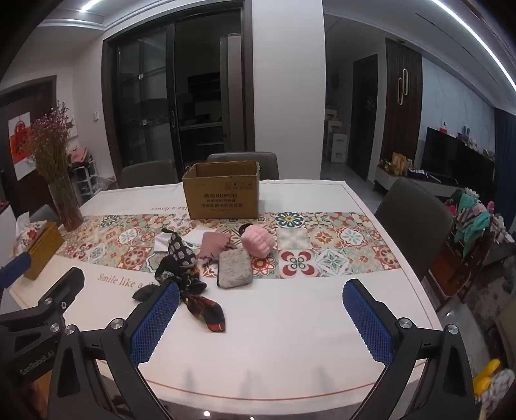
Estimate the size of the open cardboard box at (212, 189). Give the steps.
Physical size ≈ 23.4 cm
Edge pixels: (183, 189), (259, 189)
Apparent size = 259 − 183 = 76 px
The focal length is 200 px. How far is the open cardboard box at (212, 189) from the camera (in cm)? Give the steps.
Distance = focal length × physical size / apparent size = 200 × 23.4 / 76 = 61.6 cm
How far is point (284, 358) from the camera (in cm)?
28.0
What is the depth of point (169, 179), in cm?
96.3
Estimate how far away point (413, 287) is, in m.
0.368
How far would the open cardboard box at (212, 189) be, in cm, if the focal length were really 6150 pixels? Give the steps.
Distance = focal length × physical size / apparent size = 6150 × 23.4 / 76 = 1893.6 cm
